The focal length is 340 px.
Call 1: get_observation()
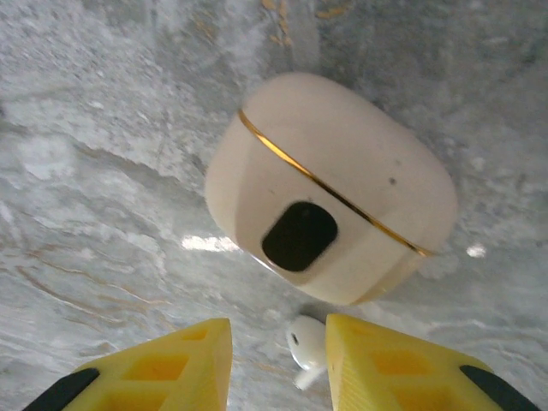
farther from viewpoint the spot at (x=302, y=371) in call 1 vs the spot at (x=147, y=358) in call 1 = the spot at (x=302, y=371) in call 1
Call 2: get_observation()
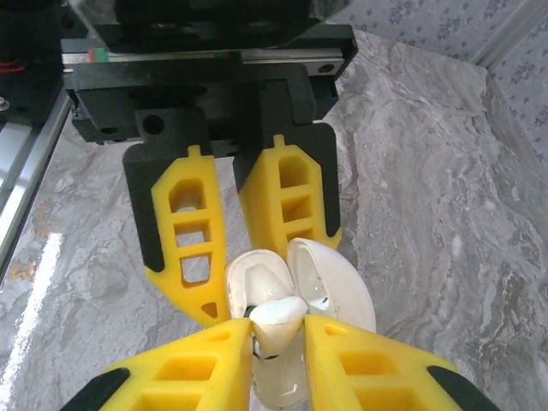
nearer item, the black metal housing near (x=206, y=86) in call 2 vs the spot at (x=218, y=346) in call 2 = the spot at (x=218, y=346) in call 2
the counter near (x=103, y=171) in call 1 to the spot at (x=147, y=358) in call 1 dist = 0.063 meters
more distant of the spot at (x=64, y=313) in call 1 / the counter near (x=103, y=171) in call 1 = the spot at (x=64, y=313) in call 1
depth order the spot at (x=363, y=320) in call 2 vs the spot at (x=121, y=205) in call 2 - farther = the spot at (x=121, y=205) in call 2
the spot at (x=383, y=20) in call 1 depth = 0.071 meters
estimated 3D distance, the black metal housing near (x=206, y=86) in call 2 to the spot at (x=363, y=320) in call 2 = 0.084 meters
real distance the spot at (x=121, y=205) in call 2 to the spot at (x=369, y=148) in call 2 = 0.313 meters
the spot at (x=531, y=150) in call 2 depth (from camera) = 0.574 meters
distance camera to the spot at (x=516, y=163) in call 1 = 0.076 meters
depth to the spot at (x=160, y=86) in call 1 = 0.090 meters
